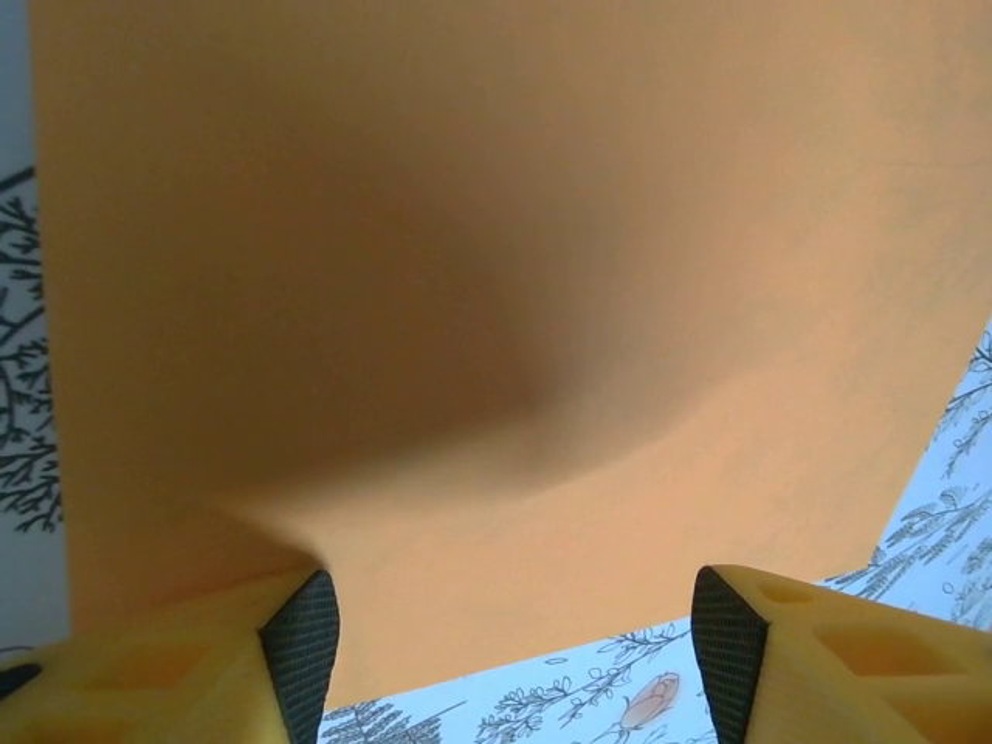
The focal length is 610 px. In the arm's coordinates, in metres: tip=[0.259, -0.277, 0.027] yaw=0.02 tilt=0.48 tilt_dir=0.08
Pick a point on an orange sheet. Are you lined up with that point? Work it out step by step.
Orange sheet: pixel (532, 309)
Where the gripper would land: (476, 544)
Error right in the image ~ 0.011 m
Error up in the image ~ 0.042 m
Image right, in the arm's axes = (cos(yaw), sin(yaw)) = (cos(0.02), sin(0.02)) = (1.000, 0.020)
Image up, in the arm's axes = (-sin(yaw), cos(yaw)) = (-0.020, 1.000)
Move = error right * image right + error up * image up = 0.011 * (1.000, 0.020) + 0.042 * (-0.020, 1.000) = (0.010, 0.042) m
New position = tip + move = (0.259, -0.277) + (0.010, 0.042) = (0.269, -0.235) m
Length of the move = sqrt(0.010**2 + 0.042**2) = 0.043 m
Lined up (within 0.02 m)? 0.043 >= 0.02, so no
